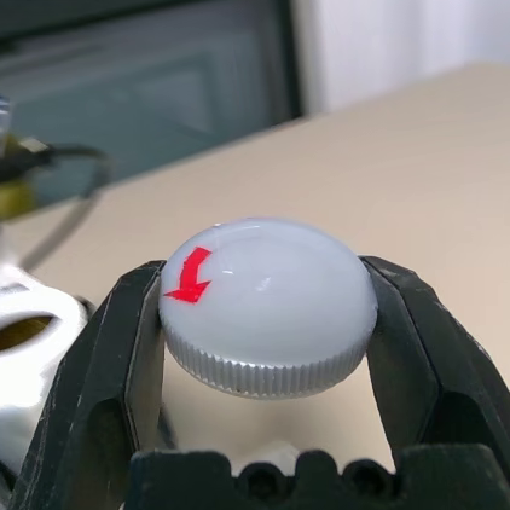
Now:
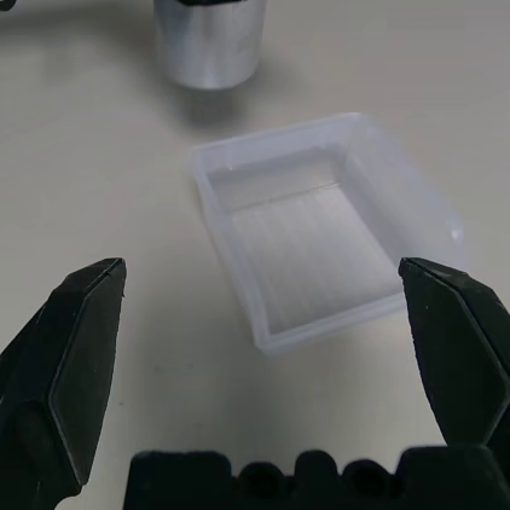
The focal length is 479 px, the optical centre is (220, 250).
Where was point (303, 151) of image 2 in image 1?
hidden
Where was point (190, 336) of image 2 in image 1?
out of view
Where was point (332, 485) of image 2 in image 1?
on the gripper
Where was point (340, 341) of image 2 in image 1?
out of view
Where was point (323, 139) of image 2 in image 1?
hidden
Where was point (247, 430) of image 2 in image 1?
out of view
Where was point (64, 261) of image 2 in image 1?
out of view
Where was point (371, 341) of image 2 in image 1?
out of view
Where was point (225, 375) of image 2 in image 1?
out of view
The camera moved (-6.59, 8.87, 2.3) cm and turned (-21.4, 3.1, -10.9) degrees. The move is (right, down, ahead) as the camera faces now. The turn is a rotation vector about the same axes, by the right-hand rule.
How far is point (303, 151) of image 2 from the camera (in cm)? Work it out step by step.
Same point in image 1: hidden, so can't triangulate
Depth ≈ 27.3 cm
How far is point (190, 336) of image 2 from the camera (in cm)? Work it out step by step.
Same point in image 1: out of view, so can't triangulate
Depth ≈ 22.8 cm
